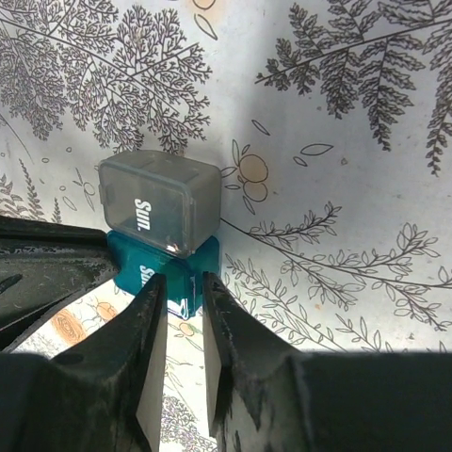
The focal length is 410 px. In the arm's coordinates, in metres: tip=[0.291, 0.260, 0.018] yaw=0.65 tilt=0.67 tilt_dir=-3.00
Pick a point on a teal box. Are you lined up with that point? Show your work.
Teal box: at (126, 257)
Spot straight below the gripper: (185, 280)
Error right in the image ≈ -0.022 m
Error up in the image ≈ 0.006 m
Image right, in the arm's axes = (cos(yaw), sin(yaw)) = (cos(0.65), sin(0.65)) = (0.796, 0.605)
Image up, in the arm's axes = (-sin(yaw), cos(yaw)) = (-0.605, 0.796)
Move = error right × image right + error up × image up = -0.022 × (0.796, 0.605) + 0.006 × (-0.605, 0.796) = (-0.021, -0.009) m
New position = tip + move = (0.291, 0.260) + (-0.021, -0.009) = (0.270, 0.251) m
Length of the move = √((-0.021)² + (-0.009)²) = 0.023 m
Lined up (within 0.02 m)? 0.023 ≥ 0.02, so no
